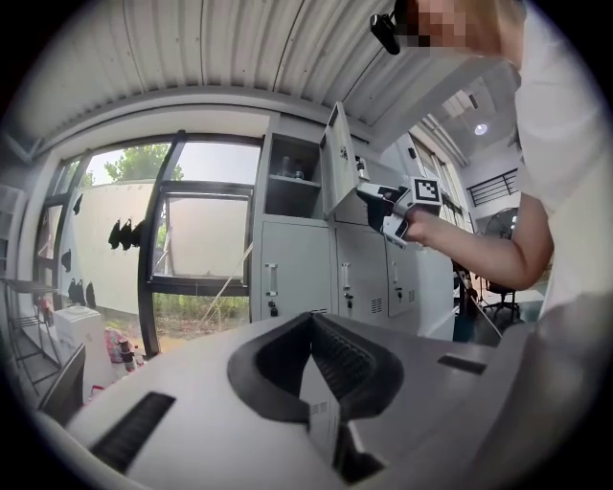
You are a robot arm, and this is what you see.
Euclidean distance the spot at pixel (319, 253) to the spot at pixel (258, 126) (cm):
148.4
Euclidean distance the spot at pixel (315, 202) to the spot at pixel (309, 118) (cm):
122.1
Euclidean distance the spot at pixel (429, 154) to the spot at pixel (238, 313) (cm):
627.2
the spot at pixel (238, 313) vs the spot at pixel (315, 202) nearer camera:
spot at pixel (315, 202)
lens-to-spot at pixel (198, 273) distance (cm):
102.9
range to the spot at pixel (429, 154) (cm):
348.8
